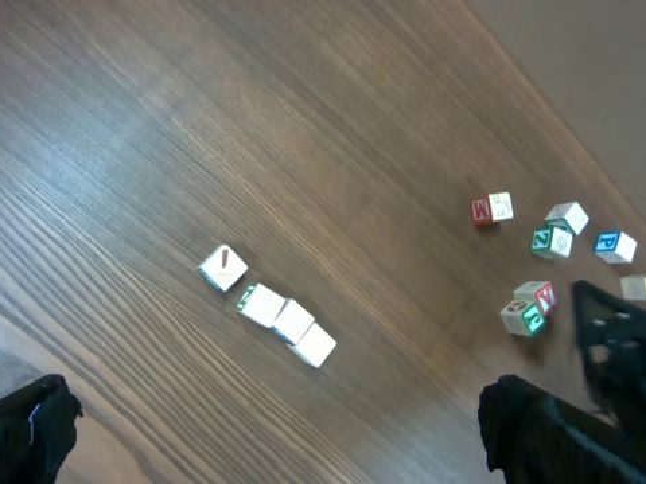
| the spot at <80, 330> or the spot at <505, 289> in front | spot at <80, 330> |
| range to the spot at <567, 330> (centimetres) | 56.8 |
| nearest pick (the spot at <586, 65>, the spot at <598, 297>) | spot at <598, 297> |
